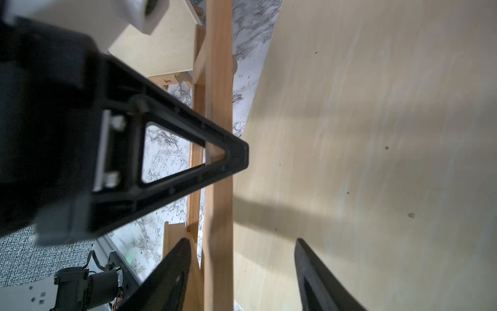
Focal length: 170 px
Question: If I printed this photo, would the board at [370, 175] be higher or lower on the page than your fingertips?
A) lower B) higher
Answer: B

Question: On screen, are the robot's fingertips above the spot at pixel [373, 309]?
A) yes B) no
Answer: A

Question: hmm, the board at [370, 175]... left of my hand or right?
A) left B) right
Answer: B

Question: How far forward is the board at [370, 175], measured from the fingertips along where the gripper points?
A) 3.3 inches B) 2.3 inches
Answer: A

